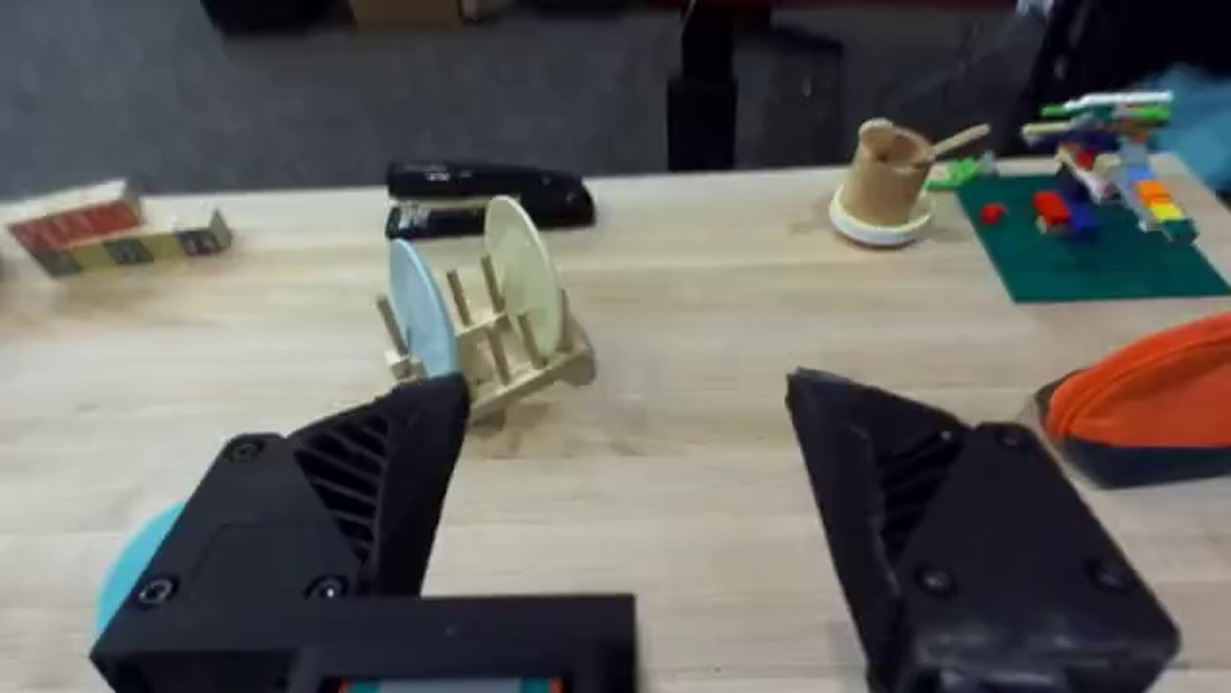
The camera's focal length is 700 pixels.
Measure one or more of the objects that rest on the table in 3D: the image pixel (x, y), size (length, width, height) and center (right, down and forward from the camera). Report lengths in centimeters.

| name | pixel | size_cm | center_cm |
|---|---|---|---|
| light blue round object | [418, 305] | [10.0, 2.5, 12.0] | [-12.3, -0.7, 46.2] |

